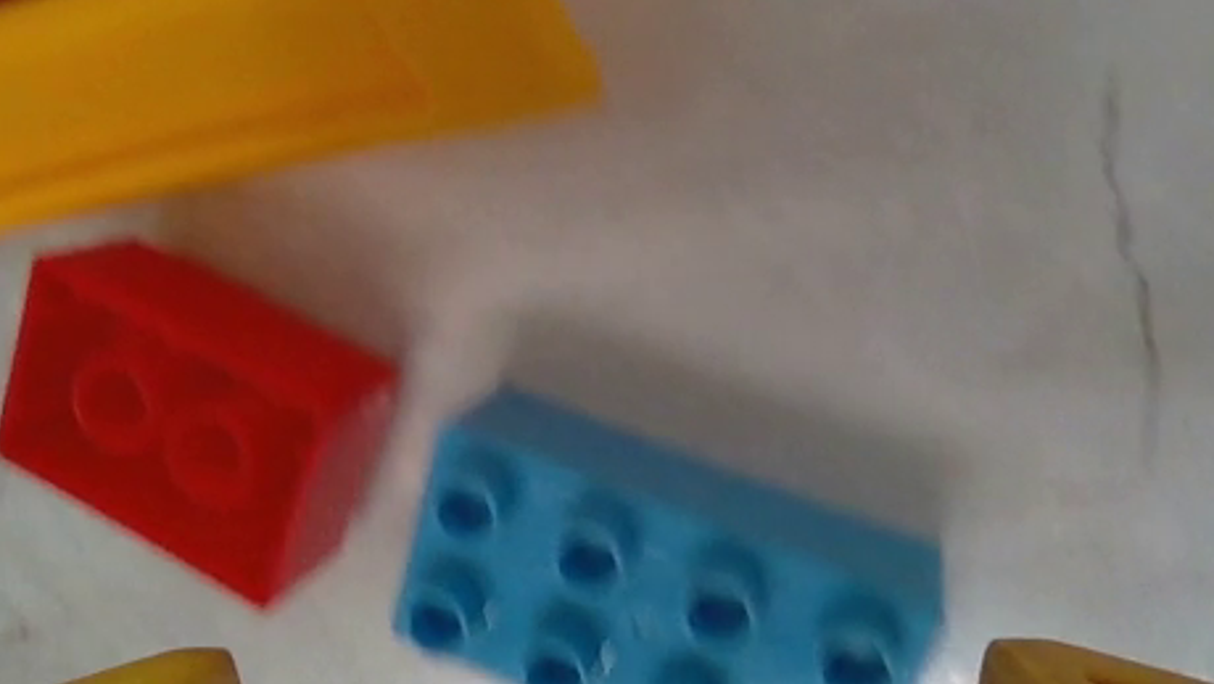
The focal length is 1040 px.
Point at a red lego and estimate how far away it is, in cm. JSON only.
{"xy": [193, 415], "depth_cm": 13.6}
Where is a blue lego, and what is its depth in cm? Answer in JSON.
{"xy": [666, 600], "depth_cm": 12.3}
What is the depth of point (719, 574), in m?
0.12
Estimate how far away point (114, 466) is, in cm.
14.2
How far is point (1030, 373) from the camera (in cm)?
12.4
